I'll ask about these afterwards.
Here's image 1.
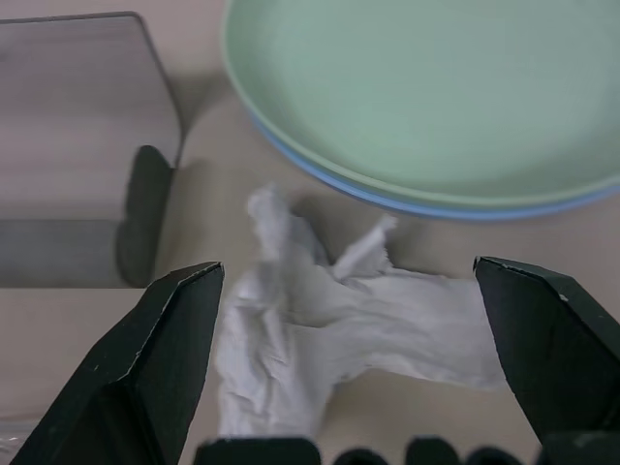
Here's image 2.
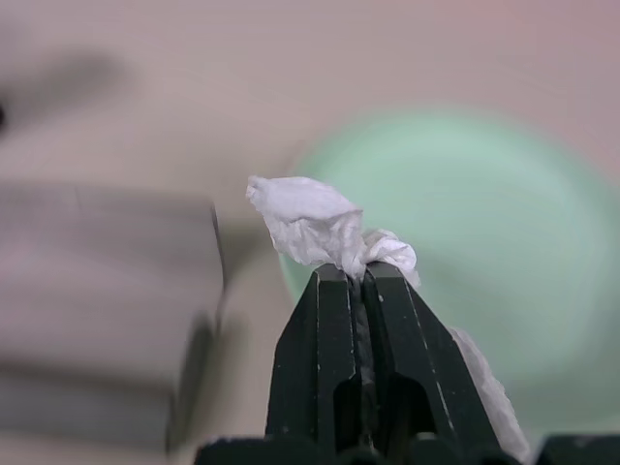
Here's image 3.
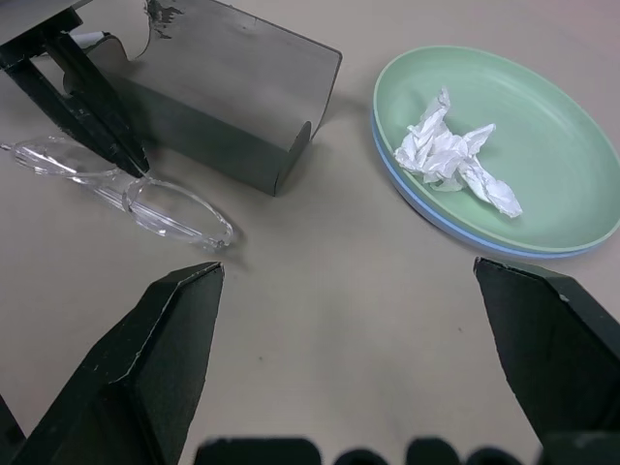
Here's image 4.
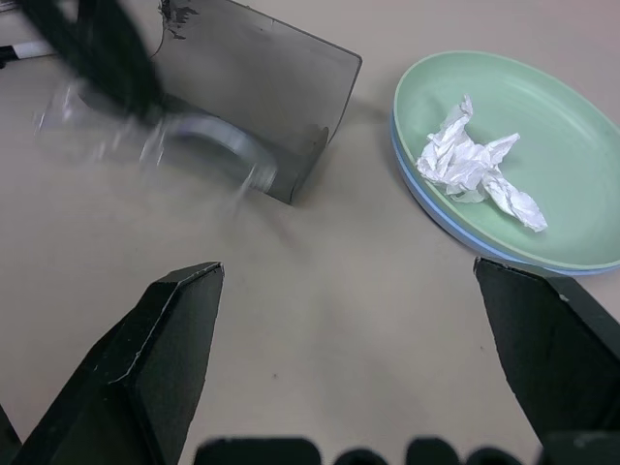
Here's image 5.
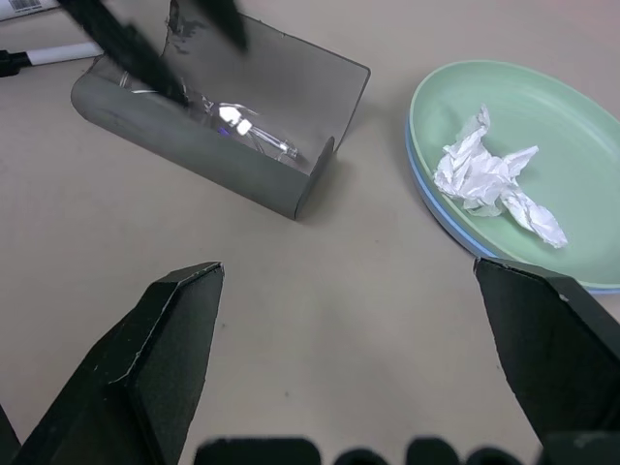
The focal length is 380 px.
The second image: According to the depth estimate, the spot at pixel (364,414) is 0.068 m from the camera.
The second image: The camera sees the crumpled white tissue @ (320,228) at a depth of 0.099 m.
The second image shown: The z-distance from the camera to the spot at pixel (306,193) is 0.103 m.
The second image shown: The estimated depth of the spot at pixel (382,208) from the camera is 0.228 m.
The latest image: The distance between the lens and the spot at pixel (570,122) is 0.260 m.
